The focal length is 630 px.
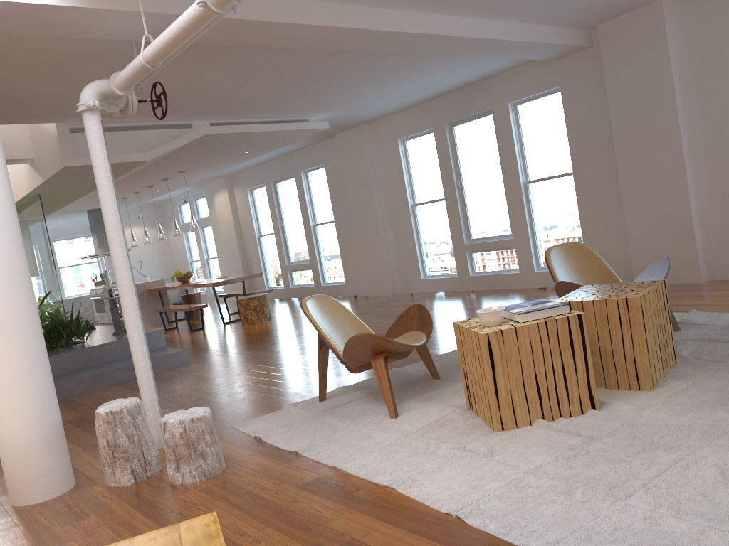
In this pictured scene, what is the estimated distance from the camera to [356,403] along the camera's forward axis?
4.14 meters

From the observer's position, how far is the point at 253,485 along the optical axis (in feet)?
10.0

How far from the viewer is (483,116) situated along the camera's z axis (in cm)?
821

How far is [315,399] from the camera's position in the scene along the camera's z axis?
443 cm

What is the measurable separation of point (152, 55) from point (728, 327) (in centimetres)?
406

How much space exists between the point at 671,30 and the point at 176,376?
5.96 m

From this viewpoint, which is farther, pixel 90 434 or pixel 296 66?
pixel 296 66

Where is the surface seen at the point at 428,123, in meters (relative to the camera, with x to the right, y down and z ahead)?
(0.91, -2.11, 8.88)

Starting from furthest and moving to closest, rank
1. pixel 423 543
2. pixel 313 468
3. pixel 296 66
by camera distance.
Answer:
1. pixel 296 66
2. pixel 313 468
3. pixel 423 543

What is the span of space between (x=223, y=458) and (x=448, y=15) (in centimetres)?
404

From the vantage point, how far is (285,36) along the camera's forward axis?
4.68 m

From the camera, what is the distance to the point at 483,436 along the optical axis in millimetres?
3151

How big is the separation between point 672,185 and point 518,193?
1.97 metres

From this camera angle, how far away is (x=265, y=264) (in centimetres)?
1323

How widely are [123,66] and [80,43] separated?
66cm

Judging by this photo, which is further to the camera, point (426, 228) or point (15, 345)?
point (426, 228)

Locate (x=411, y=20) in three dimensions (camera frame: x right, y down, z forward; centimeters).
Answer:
(39, -206, 514)

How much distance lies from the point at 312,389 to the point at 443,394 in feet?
3.88

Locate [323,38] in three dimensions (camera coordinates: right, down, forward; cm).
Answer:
(-32, -182, 489)

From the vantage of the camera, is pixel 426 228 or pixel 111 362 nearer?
pixel 111 362

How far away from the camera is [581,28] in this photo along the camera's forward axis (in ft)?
21.8

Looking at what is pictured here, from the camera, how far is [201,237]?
1527cm

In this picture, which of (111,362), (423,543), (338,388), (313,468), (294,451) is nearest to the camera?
(423,543)
